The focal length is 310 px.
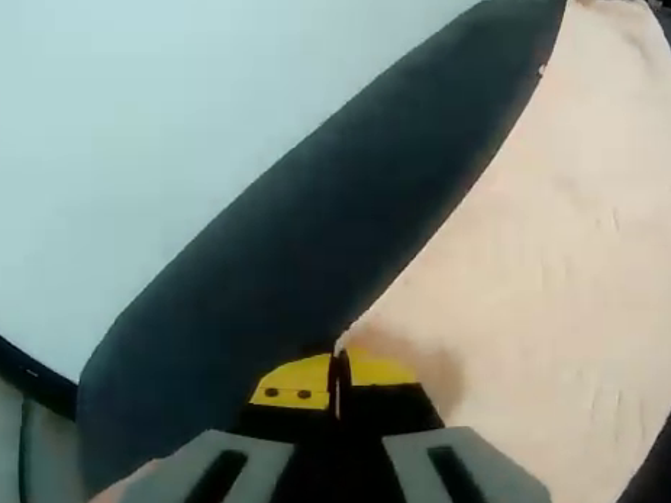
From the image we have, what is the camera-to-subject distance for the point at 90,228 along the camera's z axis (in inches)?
12.41

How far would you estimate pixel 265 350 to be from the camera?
0.716 ft

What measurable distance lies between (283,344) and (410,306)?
9.5 cm

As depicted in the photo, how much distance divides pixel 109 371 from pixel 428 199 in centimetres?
44.0

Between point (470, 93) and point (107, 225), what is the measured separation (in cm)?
48.4

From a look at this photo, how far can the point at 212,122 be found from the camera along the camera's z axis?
1.174 ft

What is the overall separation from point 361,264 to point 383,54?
42.0cm

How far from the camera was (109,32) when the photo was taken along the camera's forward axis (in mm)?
221

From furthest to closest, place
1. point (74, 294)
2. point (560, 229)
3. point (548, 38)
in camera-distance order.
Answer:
1. point (74, 294)
2. point (548, 38)
3. point (560, 229)

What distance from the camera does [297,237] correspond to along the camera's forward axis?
0.29 meters

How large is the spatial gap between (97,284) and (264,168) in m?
0.31

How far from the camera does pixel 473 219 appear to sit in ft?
0.64

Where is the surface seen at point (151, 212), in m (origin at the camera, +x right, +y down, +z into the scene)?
(-0.250, -0.048, 0.361)

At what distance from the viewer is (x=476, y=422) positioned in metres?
0.12

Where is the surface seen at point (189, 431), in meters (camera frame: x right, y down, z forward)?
(-0.117, 0.151, 0.199)

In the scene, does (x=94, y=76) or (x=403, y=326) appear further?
(x=94, y=76)

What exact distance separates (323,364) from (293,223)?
8.12 inches

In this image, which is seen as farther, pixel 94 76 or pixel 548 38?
pixel 548 38

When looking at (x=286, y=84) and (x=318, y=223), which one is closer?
(x=318, y=223)

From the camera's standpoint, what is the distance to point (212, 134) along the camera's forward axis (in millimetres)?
364

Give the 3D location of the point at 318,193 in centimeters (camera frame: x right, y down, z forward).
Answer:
(-1.8, -6.0, 31.3)

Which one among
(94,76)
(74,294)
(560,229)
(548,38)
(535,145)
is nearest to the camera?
(560,229)

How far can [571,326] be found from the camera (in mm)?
120
